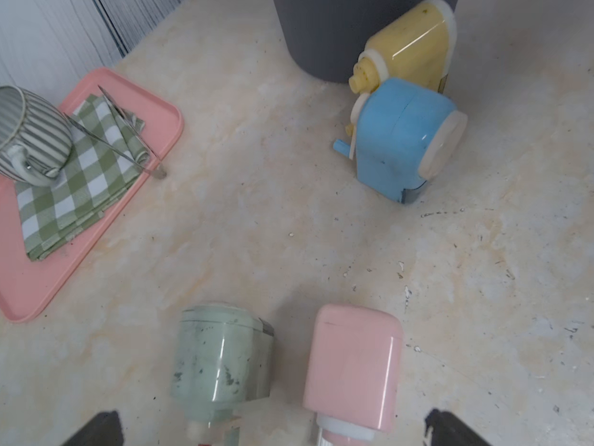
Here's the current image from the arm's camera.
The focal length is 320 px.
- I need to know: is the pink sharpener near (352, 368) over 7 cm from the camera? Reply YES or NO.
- YES
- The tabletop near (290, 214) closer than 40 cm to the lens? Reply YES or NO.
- YES
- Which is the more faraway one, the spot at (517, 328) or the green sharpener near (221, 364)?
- The spot at (517, 328) sits farther back.
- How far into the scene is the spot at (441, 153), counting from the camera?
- That's 19.2 cm.
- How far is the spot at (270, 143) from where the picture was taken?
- It's roughly 28.4 cm from the lens.
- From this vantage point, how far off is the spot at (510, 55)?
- Around 27.5 cm.
